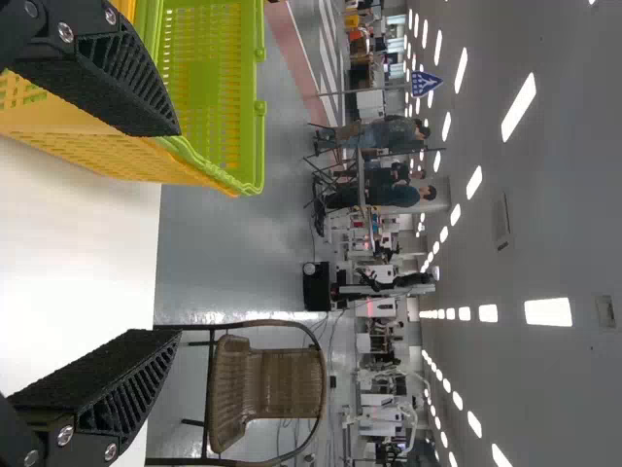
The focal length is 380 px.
What's the range from the camera to the surface at x=23, y=139? No need to be exact. Say it as you would aloud.
Answer: Forty centimetres
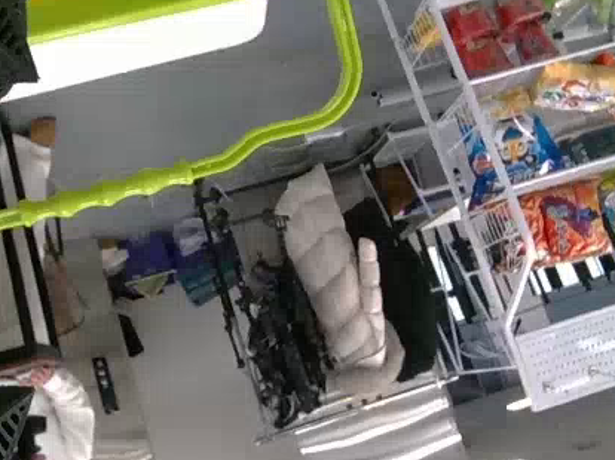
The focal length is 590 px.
What's the range from the camera to the surface at x=415, y=435? No need to be exact. Say it as you would aloud.
Answer: Three hundred seventy-seven centimetres
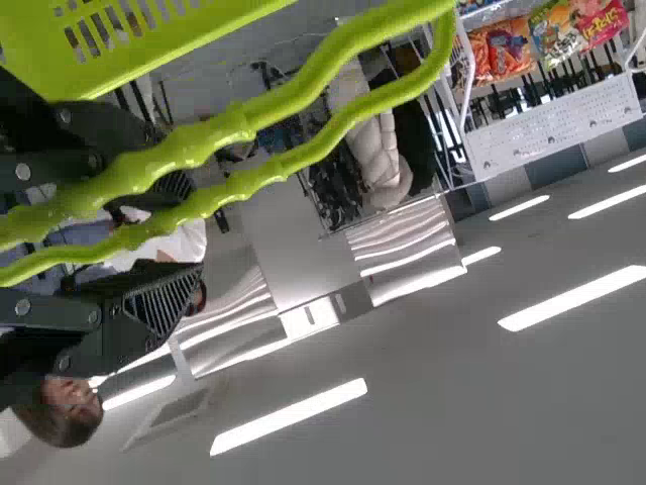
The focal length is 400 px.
What's the range from the camera to the surface at x=200, y=249? No need to be exact. Say it as you would aloud.
Answer: Two hundred twenty-nine centimetres
